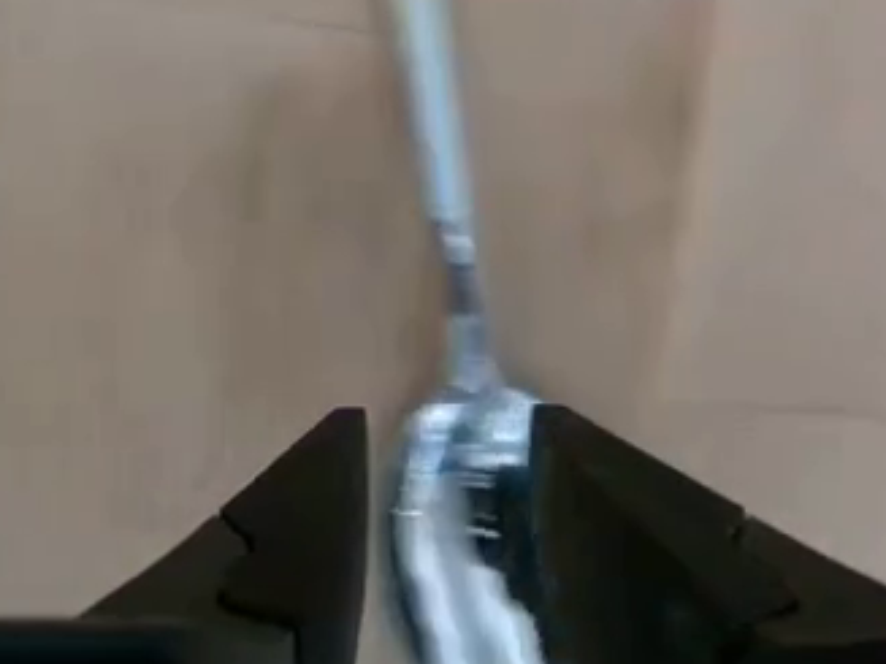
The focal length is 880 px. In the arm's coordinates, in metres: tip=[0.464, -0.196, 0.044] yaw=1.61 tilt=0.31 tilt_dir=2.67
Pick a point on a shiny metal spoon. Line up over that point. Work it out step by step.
Shiny metal spoon: pixel (459, 527)
Going straight down, the gripper lands at: (382, 370)
Gap right in the picture ≈ 0.011 m
Gap up in the picture ≈ -0.024 m
Picture right, in the arm's axes = (cos(yaw), sin(yaw)) = (cos(1.61), sin(1.61)) = (-0.039, 0.999)
Picture up, in the arm's axes = (-sin(yaw), cos(yaw)) = (-0.999, -0.039)
Move = gap right × picture right + gap up × picture up = 0.011 × (-0.039, 0.999) + (-0.024) × (-0.999, -0.039) = (0.024, 0.012) m
New position = tip + move = (0.464, -0.196) + (0.024, 0.012) = (0.488, -0.184) m
Length of the move = √(0.024² + 0.012²) = 0.027 m
Lined up before the move (within 0.02 m)? 0.027 ≥ 0.02, so no
